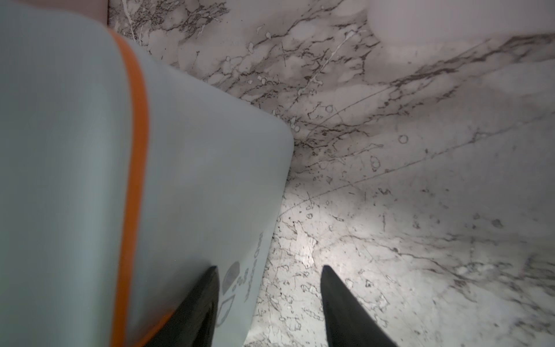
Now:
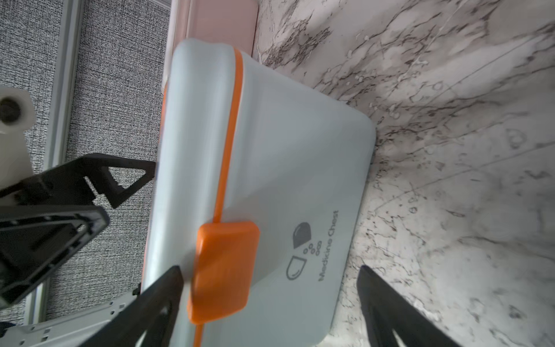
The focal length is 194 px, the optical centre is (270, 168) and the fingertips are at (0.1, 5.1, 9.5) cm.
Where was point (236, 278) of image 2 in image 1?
out of view
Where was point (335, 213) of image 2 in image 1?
[261, 235]
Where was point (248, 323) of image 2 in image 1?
out of view
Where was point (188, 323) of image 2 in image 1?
out of view
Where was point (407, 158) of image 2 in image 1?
[305, 171]
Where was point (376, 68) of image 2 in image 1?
[278, 74]
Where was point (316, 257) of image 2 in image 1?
[243, 285]
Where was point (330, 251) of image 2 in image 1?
[255, 269]
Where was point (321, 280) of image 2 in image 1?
[246, 300]
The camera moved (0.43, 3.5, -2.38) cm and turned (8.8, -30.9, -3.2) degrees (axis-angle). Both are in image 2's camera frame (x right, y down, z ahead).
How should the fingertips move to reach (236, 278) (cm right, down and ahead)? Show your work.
Same point in image 1: out of view, so can't triangulate
Estimated depth ~ 10.1 cm
Right of the camera ~ -1.7 cm
Down from the camera ~ 5.4 cm
Offset = (right, down, depth) - fingertips = (-1.7, 5.4, 10.1) - (0.1, 5.1, 9.5) = (-1.8, 0.3, 0.6) cm
Would closing now pinch that exact spot? yes
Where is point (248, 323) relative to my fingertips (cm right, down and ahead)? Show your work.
Same point in image 1: out of view, so can't triangulate
Estimated depth ~ 12.3 cm
Right of the camera ~ -1.4 cm
Down from the camera ~ 9.2 cm
Offset = (right, down, depth) - fingertips = (-1.4, 9.2, 12.3) - (0.1, 5.1, 9.5) = (-1.5, 4.1, 2.8) cm
Would closing now pinch that exact spot? no
